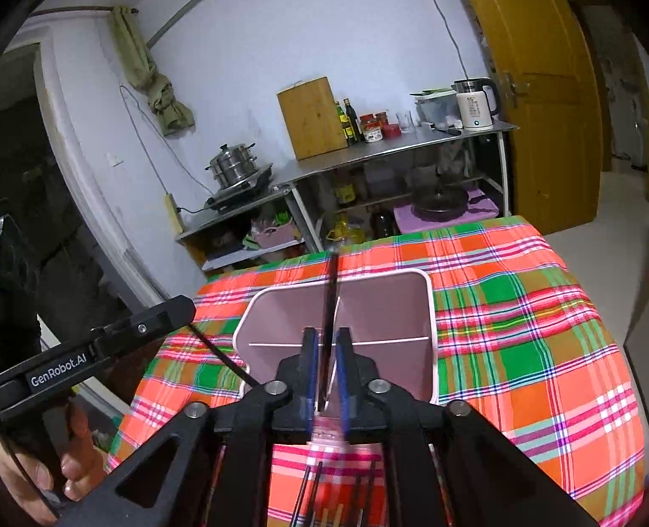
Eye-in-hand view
Please report the distance between the lens and the spot at pixel (543,314).
8.7 inches
Camera distance of the spot at pixel (436,322)?
11.1 inches
How much distance separates the camera from the spot at pixel (316,131)?
52.3 inches
Camera-to-spot at pixel (291,69) range?
46.1 inches
How far is the spot at pixel (420,58) located from the spot at pixel (490,157)?
26.8 inches
please estimate depth for the spot at pixel (420,58)
41.0 inches
please estimate depth for the spot at pixel (178,246)
51.5 inches
